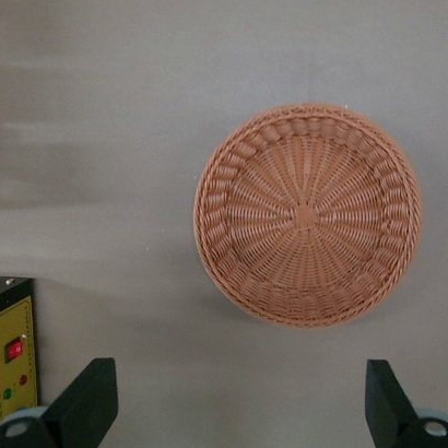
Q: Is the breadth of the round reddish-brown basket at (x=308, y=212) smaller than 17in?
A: yes
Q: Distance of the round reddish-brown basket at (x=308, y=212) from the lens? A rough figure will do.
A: The range from the camera to the round reddish-brown basket at (x=308, y=212) is 23in.
